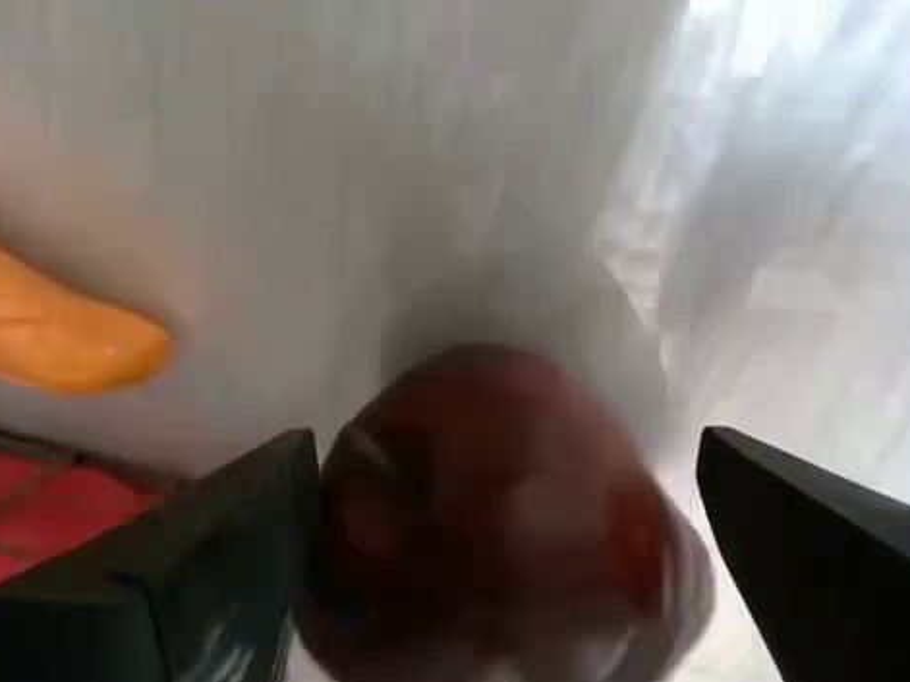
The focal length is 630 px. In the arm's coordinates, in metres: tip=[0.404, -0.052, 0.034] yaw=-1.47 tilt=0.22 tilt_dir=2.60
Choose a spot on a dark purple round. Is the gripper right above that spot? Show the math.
Dark purple round: pixel (499, 522)
Where the gripper would land: (509, 458)
Gap right in the picture ≈ -0.001 m
Gap up in the picture ≈ 0.001 m
Picture right, in the arm's axes = (cos(yaw), sin(yaw)) = (cos(-1.47), sin(-1.47)) = (0.101, -0.995)
Picture up, in the arm's axes = (-sin(yaw), cos(yaw)) = (0.995, 0.101)
Move = gap right * picture right + gap up * picture up = -0.001 * (0.101, -0.995) + 0.001 * (0.995, 0.101) = (0.001, 0.001) m
Goal = tip + move = (0.404, -0.052) + (0.001, 0.001) = (0.405, -0.051) m
Length of the move = sqrt(0.001^2 + 0.001^2) = 0.001 m
Lined up (within 0.02 m)? 0.001 < 0.02, so yes
